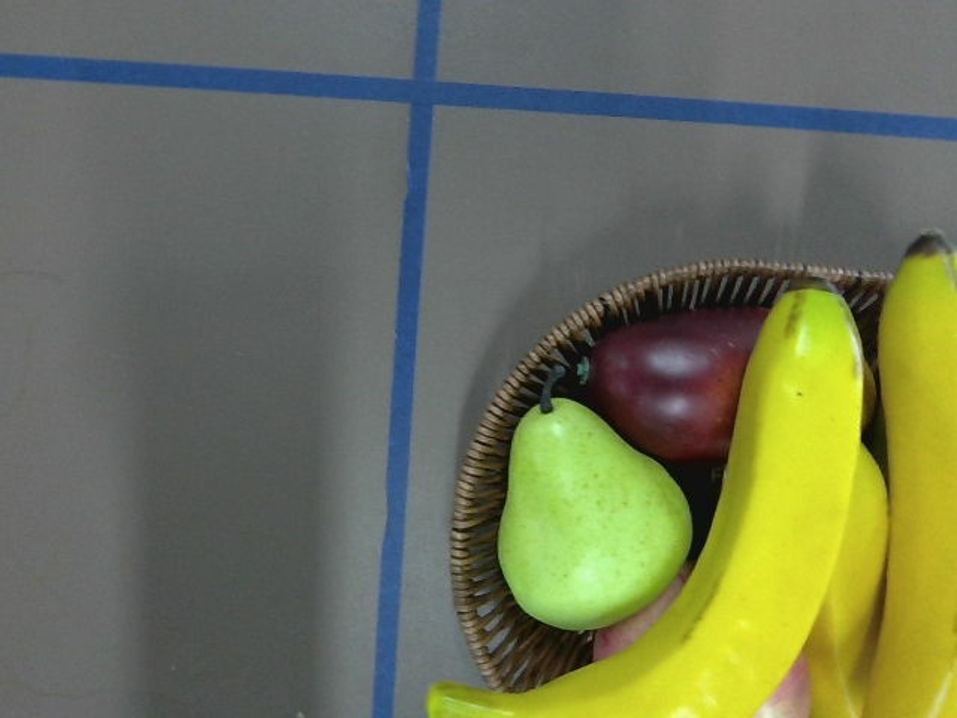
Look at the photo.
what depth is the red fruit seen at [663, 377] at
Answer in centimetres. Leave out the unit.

25.5

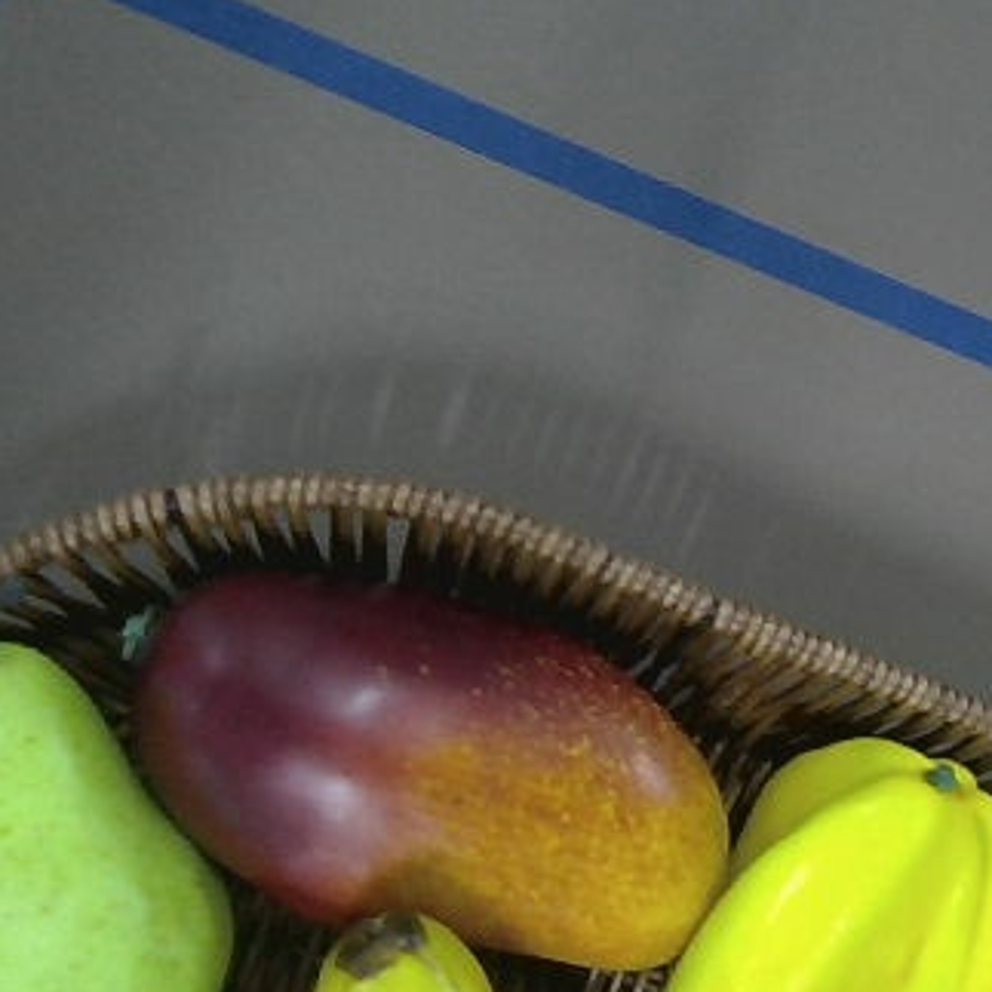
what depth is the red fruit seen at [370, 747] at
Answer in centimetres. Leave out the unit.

24.7

